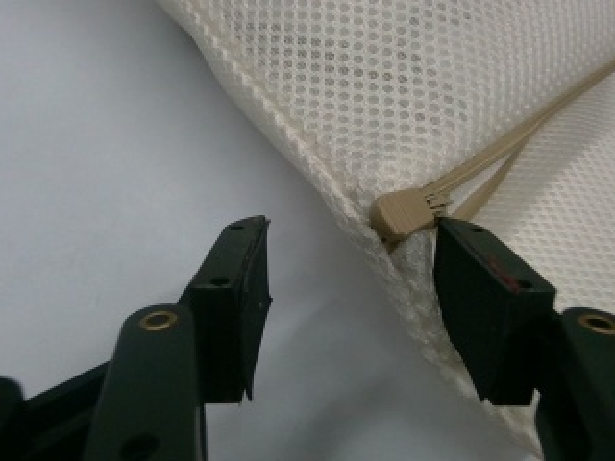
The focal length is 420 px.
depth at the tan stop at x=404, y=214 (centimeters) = 9.7
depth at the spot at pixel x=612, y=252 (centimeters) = 14.8
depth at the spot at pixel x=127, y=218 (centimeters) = 14.0
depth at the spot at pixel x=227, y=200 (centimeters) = 14.8
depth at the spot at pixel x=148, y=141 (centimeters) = 16.1
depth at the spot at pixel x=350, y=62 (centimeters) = 12.4
